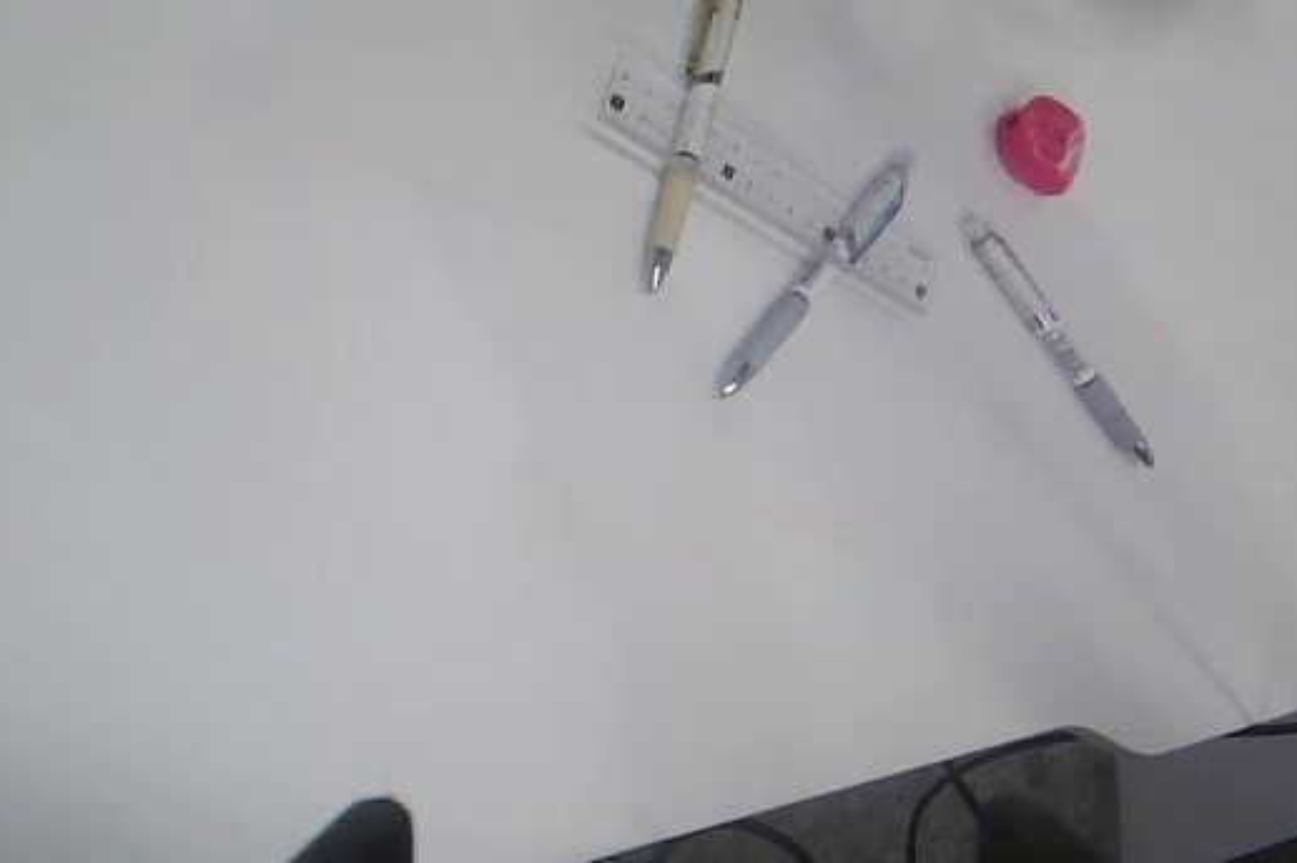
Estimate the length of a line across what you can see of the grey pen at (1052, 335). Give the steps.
Actual size ≈ 15.3 cm
Edge pixels: (966, 213), (1146, 466)
Size in the image = √((1146 − 966)² + (466 − 213)²) = 310 px
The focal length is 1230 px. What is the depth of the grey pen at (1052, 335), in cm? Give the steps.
Depth = focal length × actual size ÷ size in the image = 1230 × 15.3 ÷ 310 = 60.7 cm
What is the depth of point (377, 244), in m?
0.413
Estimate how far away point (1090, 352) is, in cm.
60.0
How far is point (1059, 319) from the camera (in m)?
0.592
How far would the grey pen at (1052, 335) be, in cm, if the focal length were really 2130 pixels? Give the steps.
Depth = focal length × actual size ÷ size in the image = 2130 × 15.3 ÷ 310 = 105.1 cm
